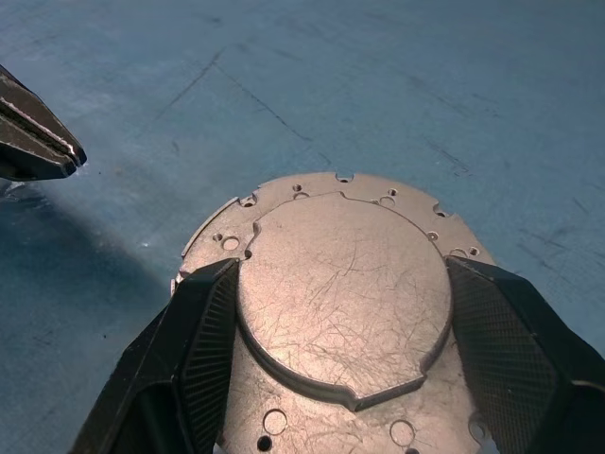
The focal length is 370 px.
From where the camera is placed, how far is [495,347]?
0.08 m

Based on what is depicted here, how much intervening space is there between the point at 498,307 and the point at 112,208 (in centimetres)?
15.8

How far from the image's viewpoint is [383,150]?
0.659 feet

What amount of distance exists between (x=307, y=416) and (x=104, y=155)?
165 mm

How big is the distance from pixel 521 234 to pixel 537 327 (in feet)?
0.40

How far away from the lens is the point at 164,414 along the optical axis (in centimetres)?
6.0

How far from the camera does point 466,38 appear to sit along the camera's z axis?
27.5cm

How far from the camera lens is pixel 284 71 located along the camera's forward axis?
0.788 feet

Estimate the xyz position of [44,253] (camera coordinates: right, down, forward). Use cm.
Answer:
(-10.6, 1.1, 15.3)

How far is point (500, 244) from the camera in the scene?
0.548 feet

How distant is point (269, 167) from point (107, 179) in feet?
0.26

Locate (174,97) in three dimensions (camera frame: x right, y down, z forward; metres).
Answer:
(-0.073, -0.075, 0.217)

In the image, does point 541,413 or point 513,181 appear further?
point 513,181

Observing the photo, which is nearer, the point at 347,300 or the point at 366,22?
the point at 347,300

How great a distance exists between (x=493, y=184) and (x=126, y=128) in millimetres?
196

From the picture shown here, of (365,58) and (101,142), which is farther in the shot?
(365,58)

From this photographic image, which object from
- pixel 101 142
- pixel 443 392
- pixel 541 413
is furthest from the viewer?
pixel 101 142

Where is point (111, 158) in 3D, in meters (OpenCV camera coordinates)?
(-0.094, -0.034, 0.185)

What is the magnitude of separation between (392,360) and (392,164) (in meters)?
0.13

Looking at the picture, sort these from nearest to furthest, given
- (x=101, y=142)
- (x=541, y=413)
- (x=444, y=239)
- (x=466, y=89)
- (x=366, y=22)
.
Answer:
(x=541, y=413) < (x=444, y=239) < (x=101, y=142) < (x=466, y=89) < (x=366, y=22)

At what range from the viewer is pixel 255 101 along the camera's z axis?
0.723 ft

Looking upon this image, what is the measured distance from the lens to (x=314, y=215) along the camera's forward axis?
4.31 inches

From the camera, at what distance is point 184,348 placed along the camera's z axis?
6.4 centimetres
